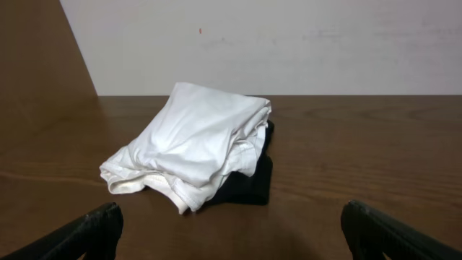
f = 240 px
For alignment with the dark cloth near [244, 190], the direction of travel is right.
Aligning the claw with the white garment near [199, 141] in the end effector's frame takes 0.044 m left and 0.076 m down.
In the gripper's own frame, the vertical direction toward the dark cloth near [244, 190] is down.
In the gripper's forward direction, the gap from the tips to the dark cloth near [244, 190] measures 0.162 m.
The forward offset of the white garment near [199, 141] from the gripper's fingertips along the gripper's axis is 0.197 m.
